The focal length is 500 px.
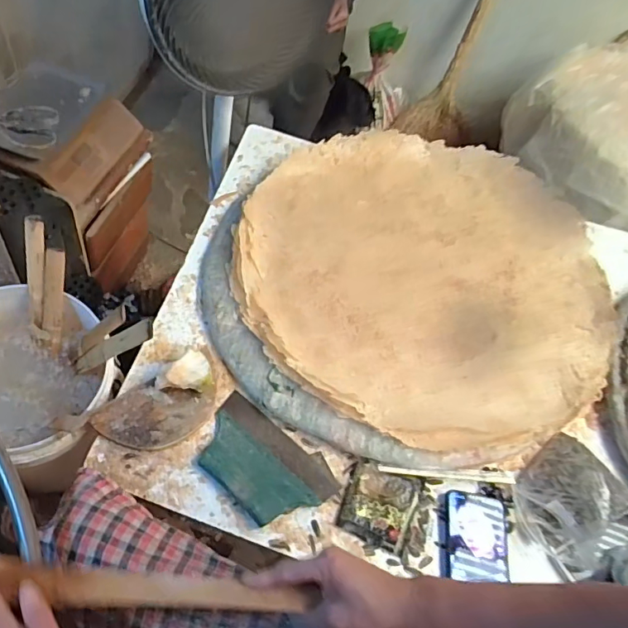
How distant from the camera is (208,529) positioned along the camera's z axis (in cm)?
64.2

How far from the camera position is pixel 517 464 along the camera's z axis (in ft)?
2.595

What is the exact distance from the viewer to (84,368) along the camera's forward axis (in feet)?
2.355

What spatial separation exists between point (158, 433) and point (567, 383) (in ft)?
2.038

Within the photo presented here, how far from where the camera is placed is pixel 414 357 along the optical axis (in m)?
0.828

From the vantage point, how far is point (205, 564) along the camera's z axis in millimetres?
505

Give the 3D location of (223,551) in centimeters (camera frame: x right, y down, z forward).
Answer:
(-12.3, 31.5, 62.5)

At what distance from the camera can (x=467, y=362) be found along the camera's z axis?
2.774 feet

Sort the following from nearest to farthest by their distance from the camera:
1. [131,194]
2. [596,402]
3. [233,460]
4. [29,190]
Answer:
1. [233,460]
2. [596,402]
3. [29,190]
4. [131,194]

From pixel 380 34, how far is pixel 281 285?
1.365 m

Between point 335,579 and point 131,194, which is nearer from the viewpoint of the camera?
point 335,579

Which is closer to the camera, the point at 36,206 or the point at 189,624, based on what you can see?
the point at 189,624

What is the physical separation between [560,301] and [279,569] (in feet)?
2.317

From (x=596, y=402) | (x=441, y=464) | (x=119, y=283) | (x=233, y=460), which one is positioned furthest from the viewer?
(x=119, y=283)

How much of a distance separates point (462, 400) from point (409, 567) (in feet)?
0.838

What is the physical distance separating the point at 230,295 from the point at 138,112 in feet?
4.942

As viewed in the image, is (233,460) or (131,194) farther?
(131,194)

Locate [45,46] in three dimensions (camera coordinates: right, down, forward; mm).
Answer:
(-836, -821, 1432)

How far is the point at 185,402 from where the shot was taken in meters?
0.690

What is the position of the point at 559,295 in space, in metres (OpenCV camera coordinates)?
(0.394, -0.024, 0.959)

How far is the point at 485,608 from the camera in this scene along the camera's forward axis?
1.452 feet

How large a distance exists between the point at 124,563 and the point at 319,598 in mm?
202

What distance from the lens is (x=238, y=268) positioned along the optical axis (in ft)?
2.662
